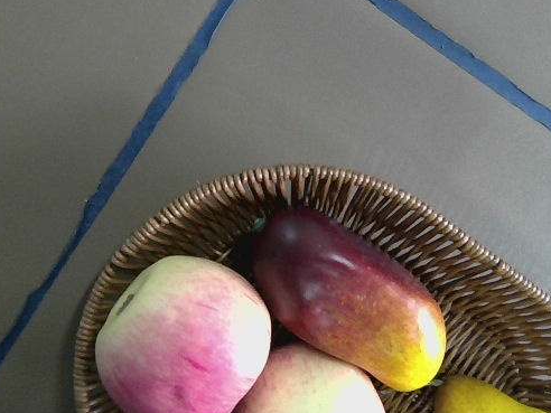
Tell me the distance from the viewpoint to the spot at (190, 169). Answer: 30.2 cm.
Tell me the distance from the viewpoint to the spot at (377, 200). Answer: 26.9 cm.
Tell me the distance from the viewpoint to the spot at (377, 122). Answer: 30.0 cm.
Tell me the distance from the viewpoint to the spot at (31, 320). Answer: 31.4 cm.
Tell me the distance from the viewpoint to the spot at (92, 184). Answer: 30.2 cm.
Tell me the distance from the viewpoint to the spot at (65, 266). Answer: 30.9 cm.
